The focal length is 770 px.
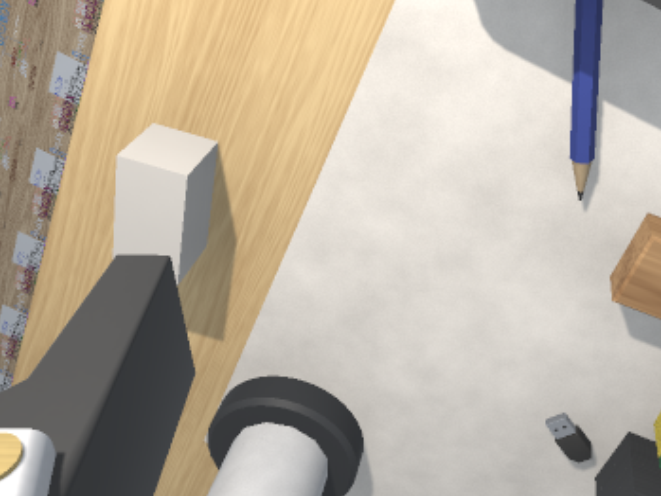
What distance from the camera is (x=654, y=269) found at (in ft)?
1.08

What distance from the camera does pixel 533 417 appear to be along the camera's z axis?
425 millimetres

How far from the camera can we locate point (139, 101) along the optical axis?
0.38 meters

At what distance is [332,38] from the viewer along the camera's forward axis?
33.4 cm

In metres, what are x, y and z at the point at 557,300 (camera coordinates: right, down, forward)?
(0.113, 0.026, 0.378)

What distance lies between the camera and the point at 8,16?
1.11 metres

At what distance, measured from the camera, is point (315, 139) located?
365mm

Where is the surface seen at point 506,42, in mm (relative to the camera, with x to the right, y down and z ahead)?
(74, -87, 313)

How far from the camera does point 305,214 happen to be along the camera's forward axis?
39.0 centimetres

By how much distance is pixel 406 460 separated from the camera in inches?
18.47
